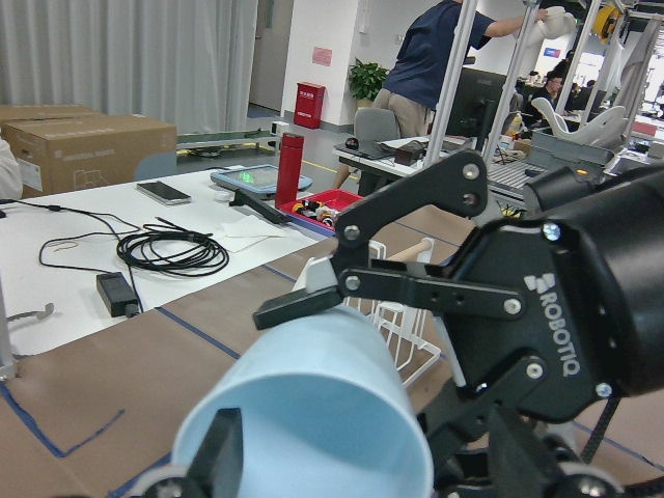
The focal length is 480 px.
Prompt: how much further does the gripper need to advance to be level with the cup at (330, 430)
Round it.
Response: 2 cm

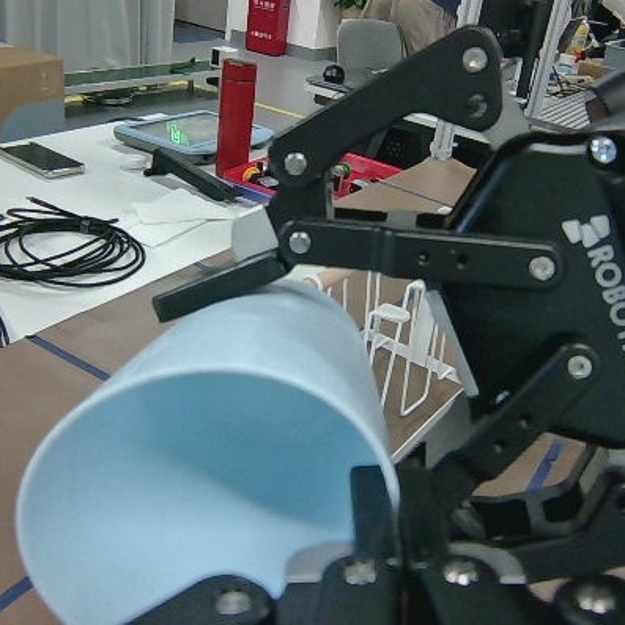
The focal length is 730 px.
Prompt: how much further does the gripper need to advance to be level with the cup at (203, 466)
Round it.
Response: 3 cm

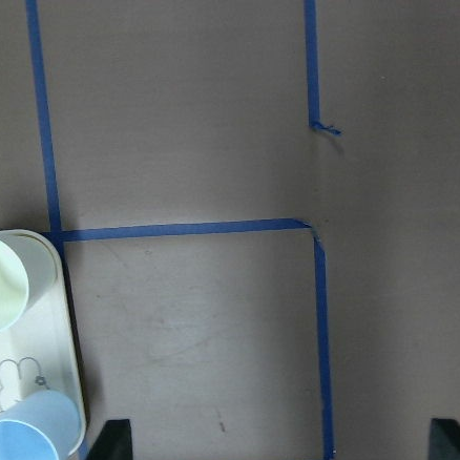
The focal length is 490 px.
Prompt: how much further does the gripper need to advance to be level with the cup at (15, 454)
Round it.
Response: 26 cm

